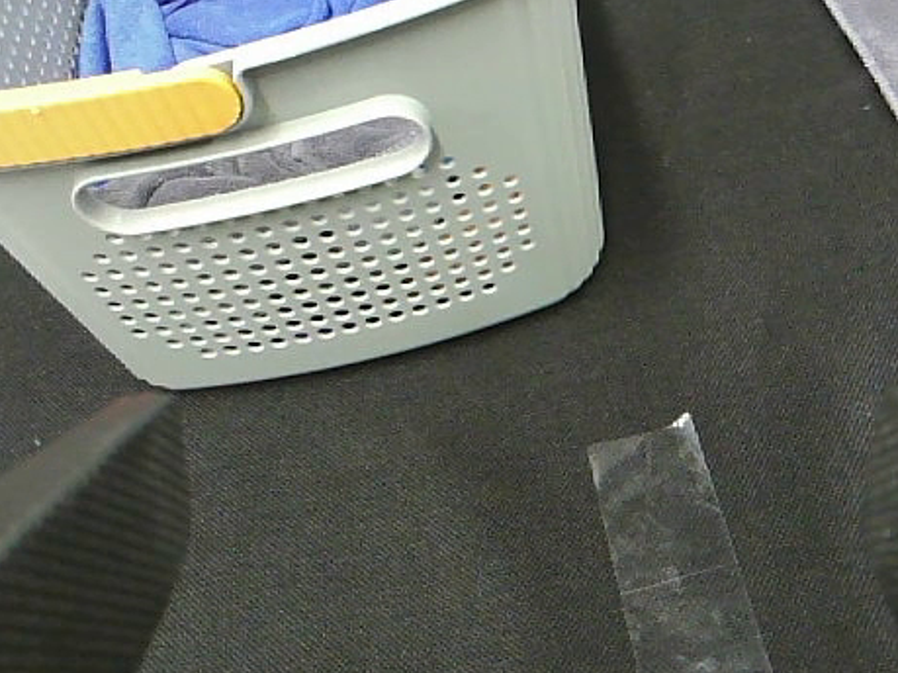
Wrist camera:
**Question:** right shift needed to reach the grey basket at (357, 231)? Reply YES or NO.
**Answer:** NO

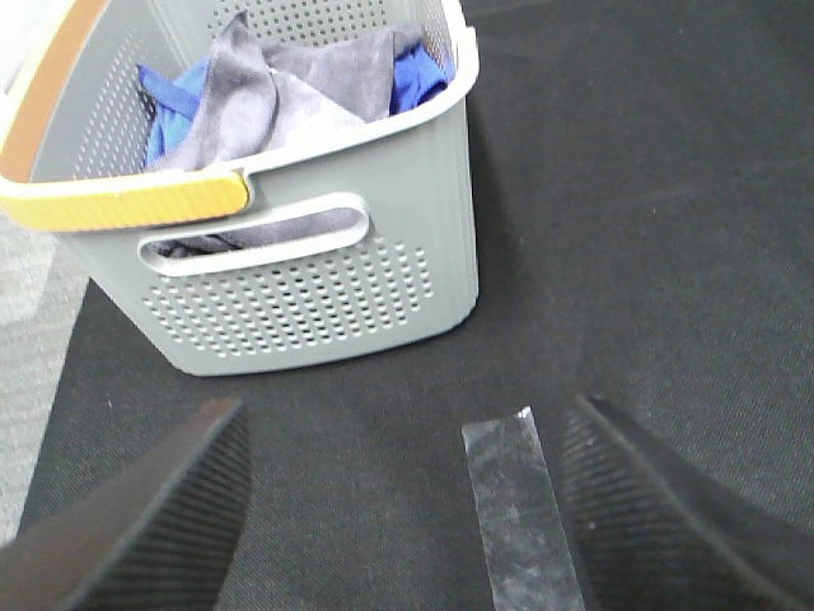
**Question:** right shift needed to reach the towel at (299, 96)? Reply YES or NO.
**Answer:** NO

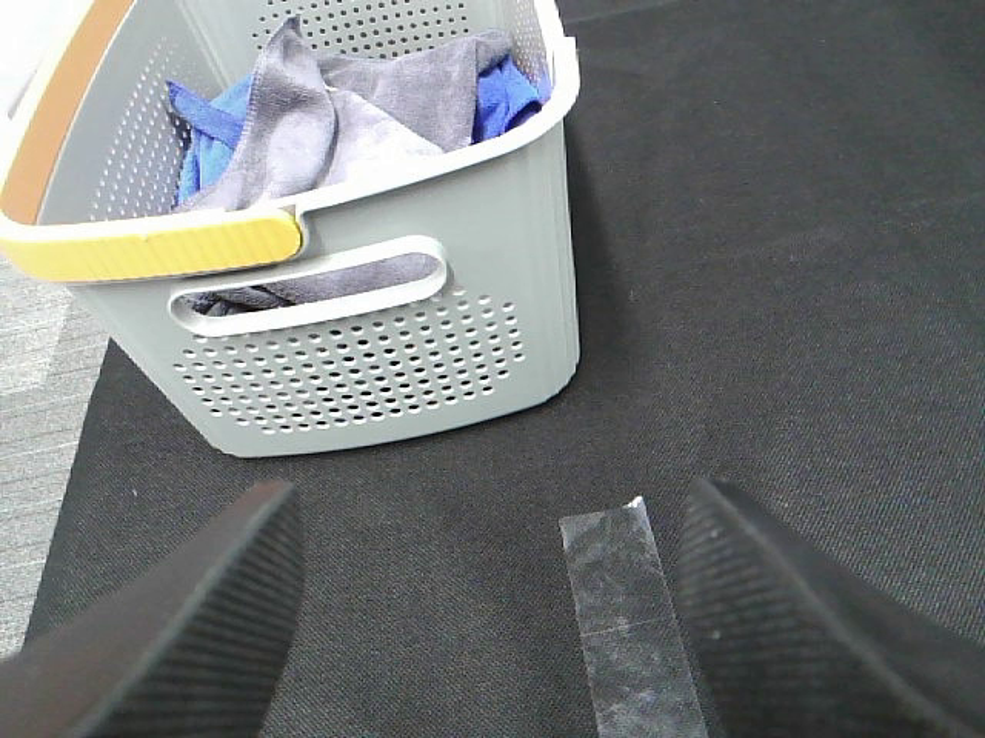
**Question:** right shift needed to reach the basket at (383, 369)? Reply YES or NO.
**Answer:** NO

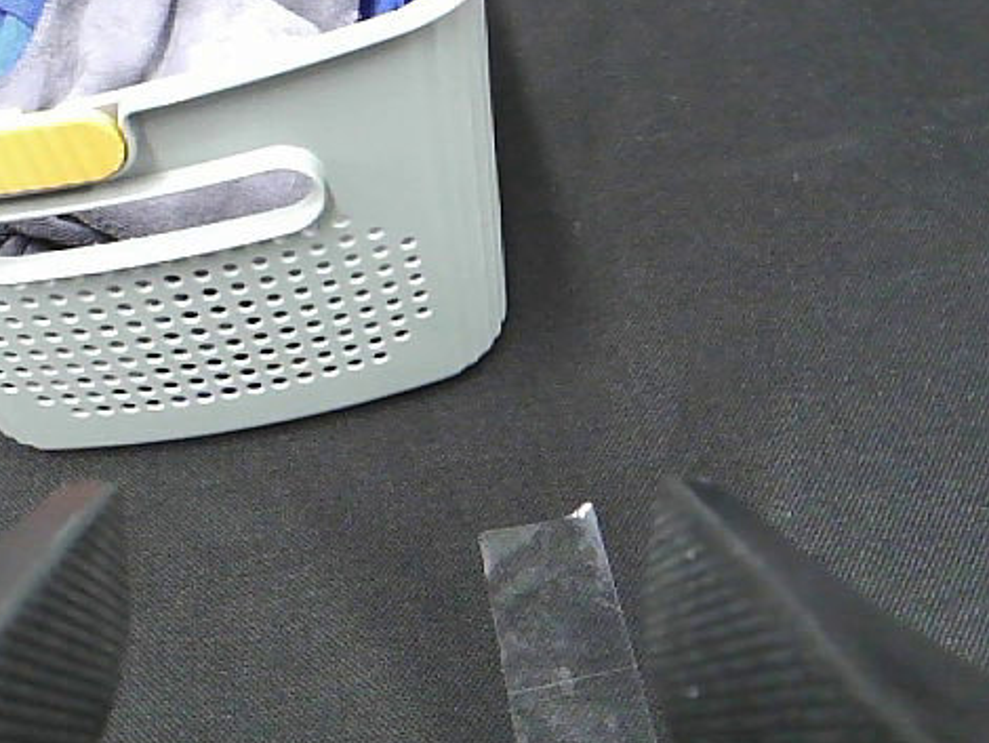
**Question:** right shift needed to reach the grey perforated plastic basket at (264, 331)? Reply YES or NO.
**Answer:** NO

